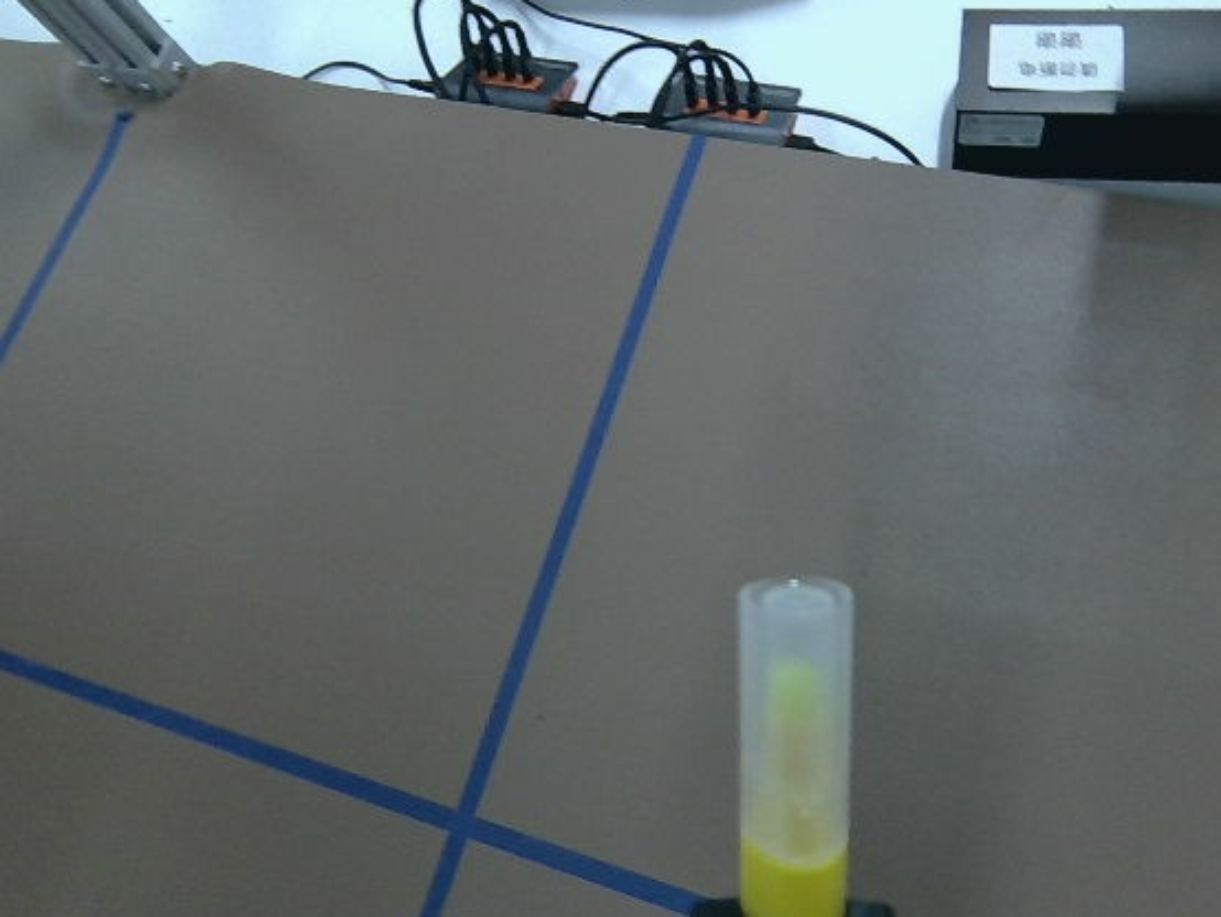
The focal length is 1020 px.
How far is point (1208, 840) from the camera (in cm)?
42.8
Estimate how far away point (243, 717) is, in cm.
52.3
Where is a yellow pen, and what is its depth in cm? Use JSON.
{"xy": [796, 622], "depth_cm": 13.4}
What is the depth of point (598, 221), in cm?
59.9
